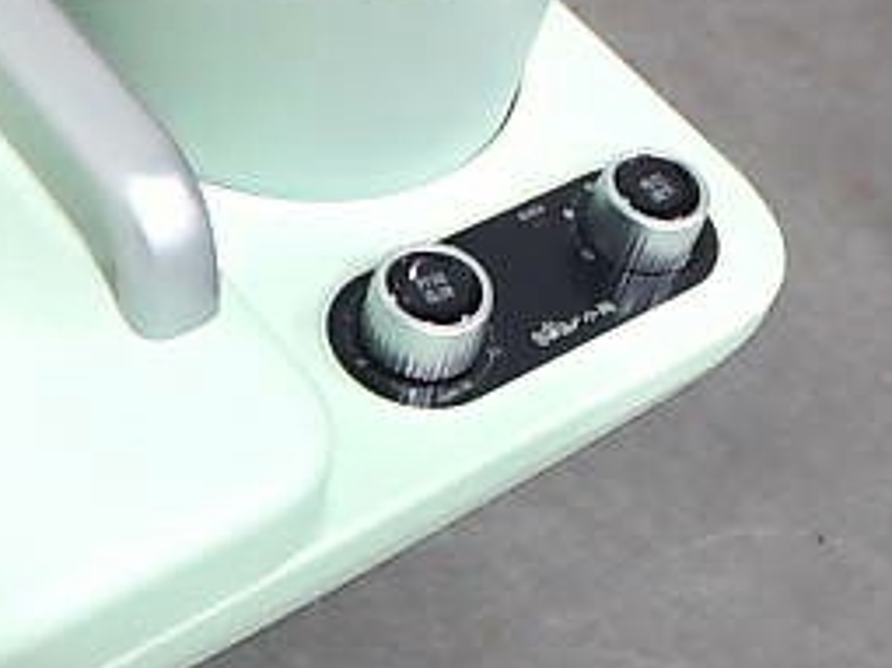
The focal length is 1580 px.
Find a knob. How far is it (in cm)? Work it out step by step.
Location: (428, 299)
Opposite edges: (426, 246), (426, 382)
Size in the image = 382 - 246 = 136 px
Actual size ~ 3.8 cm
Distance from the camera = focal length * actual size / size in the image = 1580 * 3.8 / 136 = 44.1 cm
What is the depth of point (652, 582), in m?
0.469
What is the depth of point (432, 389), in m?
0.419
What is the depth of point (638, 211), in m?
0.458
